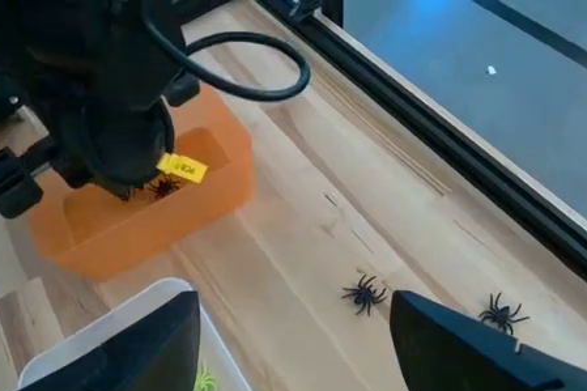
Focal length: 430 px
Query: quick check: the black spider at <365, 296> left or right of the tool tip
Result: right
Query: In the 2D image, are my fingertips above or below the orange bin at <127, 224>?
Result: below
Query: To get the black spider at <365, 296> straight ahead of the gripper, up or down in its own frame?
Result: down
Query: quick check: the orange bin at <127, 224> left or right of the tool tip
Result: left
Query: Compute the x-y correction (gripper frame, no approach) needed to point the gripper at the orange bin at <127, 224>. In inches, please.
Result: left: 4.5 inches, then down: 2.0 inches
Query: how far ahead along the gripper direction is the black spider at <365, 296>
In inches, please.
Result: 7.9 inches
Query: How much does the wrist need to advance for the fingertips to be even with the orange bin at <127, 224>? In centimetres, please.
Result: 21.1 centimetres
